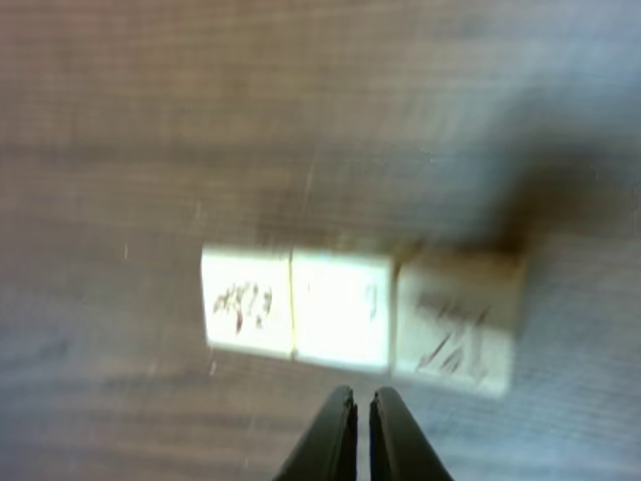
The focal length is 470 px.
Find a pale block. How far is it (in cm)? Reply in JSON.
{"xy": [340, 279], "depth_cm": 12.6}
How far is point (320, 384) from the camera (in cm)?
17.0
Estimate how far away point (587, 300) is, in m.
0.133
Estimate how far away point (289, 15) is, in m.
0.149
